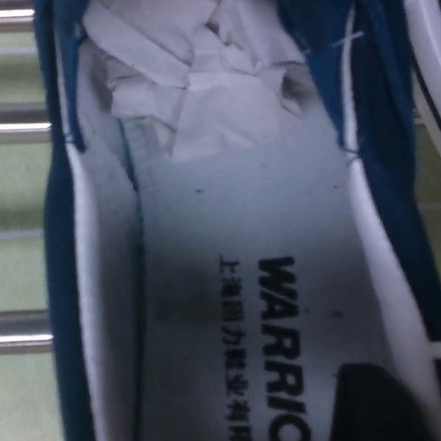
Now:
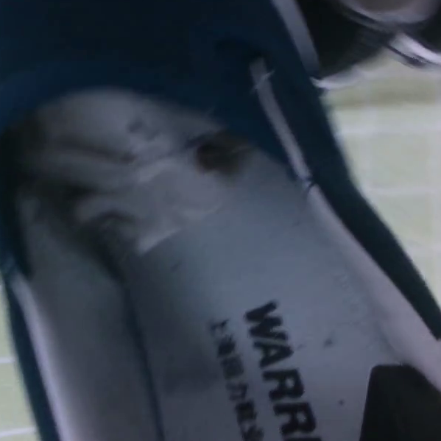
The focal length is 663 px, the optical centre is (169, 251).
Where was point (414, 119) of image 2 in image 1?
out of view
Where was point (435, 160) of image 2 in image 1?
out of view
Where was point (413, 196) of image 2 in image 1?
out of view
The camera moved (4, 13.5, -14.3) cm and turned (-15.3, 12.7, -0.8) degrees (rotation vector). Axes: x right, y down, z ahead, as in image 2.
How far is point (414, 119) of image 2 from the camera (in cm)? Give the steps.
Same point in image 1: out of view, so can't triangulate
Depth by eye ≈ 42.2 cm
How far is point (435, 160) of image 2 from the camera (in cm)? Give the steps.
Same point in image 1: out of view, so can't triangulate
Depth by eye ≈ 42.5 cm
